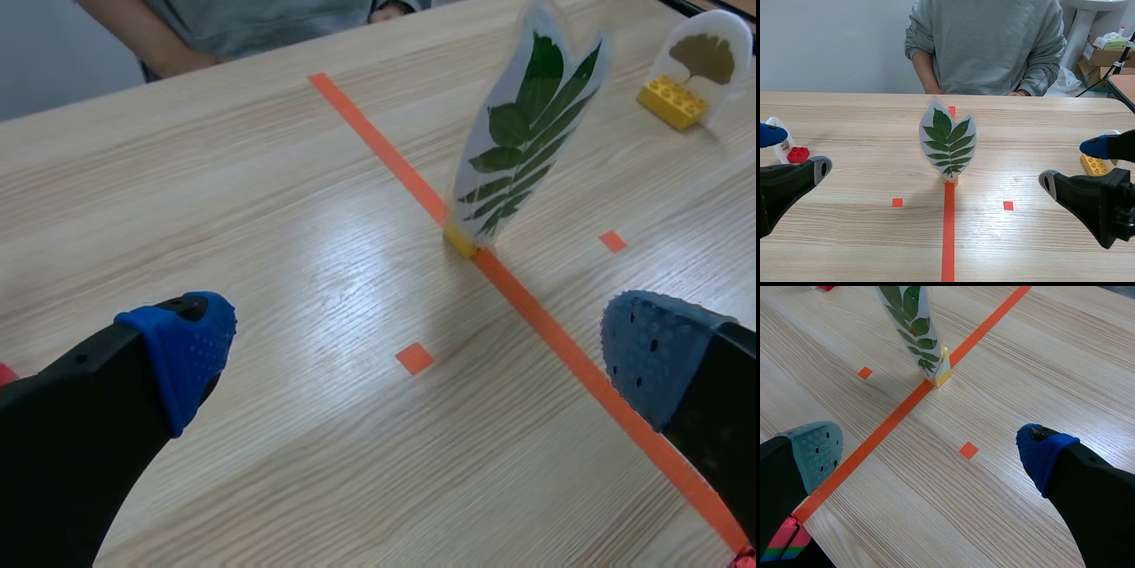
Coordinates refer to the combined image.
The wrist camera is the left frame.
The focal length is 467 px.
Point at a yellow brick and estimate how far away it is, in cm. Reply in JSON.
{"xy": [672, 101], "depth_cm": 48.0}
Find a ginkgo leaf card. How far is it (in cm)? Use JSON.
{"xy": [711, 44], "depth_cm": 44.7}
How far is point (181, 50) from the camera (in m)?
0.611
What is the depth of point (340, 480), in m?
0.281
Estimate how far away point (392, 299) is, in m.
0.350
